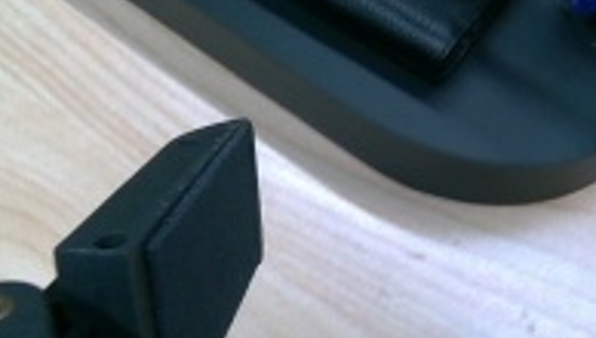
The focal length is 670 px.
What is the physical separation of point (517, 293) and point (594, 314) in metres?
0.026

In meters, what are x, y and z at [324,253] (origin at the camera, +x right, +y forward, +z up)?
(0.009, 0.218, -0.027)

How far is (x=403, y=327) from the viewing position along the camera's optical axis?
204mm

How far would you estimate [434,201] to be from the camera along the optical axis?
22.4 centimetres

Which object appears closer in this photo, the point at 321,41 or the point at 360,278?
the point at 360,278

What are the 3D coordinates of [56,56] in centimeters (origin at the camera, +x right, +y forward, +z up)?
(-8.4, 25.9, 4.1)

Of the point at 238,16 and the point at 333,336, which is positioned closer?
the point at 333,336

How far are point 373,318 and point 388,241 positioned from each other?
0.084ft

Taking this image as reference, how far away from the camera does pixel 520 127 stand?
233 mm

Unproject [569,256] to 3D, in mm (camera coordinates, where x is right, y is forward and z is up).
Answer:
(90, 211, -30)

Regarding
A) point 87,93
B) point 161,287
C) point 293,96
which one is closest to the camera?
point 161,287

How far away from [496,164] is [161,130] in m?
0.115

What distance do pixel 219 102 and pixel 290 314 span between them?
0.081 m

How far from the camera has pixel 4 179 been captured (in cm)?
23.6

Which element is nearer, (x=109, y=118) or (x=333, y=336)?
(x=333, y=336)

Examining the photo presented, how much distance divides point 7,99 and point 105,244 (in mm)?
196

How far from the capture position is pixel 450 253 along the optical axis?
0.704ft

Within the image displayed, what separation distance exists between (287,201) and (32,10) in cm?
12.5

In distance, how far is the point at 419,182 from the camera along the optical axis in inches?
8.70

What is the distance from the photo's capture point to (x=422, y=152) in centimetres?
20.4

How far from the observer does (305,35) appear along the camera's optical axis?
0.257 m

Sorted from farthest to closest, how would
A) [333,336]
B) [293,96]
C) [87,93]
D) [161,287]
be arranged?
[87,93]
[293,96]
[333,336]
[161,287]

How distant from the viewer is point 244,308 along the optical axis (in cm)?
21.1
